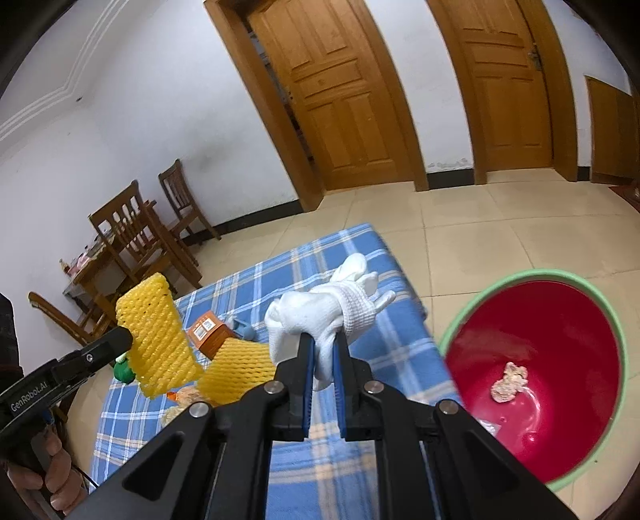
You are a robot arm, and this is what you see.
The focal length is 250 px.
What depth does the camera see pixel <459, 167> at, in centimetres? Looks like 135.2 cm.
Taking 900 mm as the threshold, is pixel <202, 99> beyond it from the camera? yes
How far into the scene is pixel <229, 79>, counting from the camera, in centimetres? The camera is 124.2 cm from pixel <229, 79>.
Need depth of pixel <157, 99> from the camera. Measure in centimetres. 137.4 cm.
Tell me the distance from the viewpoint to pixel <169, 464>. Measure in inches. 1.8 in.
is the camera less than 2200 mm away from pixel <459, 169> yes
